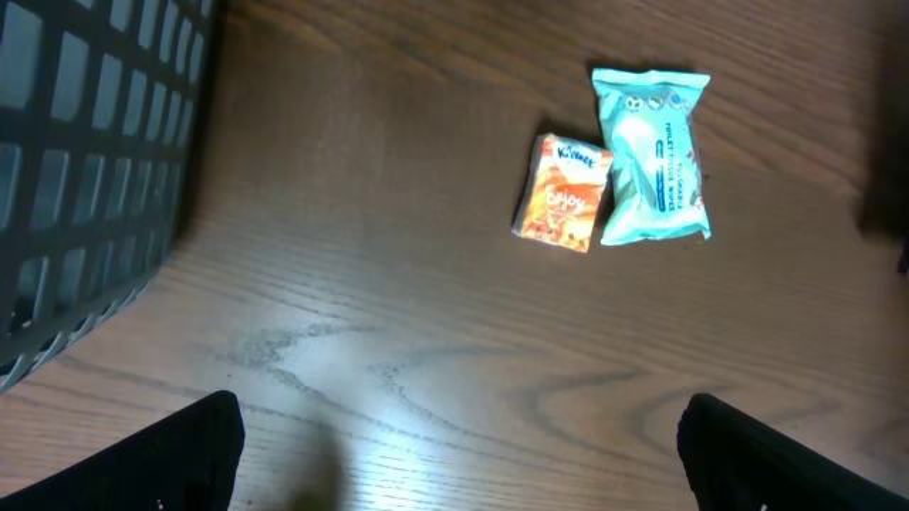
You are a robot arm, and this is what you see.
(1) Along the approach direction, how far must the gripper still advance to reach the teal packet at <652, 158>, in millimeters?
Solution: I'd say 238 mm.
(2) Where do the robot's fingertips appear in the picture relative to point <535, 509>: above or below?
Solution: The robot's fingertips appear above point <535, 509> in the picture.
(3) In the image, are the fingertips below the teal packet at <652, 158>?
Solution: Yes.
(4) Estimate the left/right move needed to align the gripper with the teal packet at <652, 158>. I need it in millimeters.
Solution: Roughly 131 mm to the right.
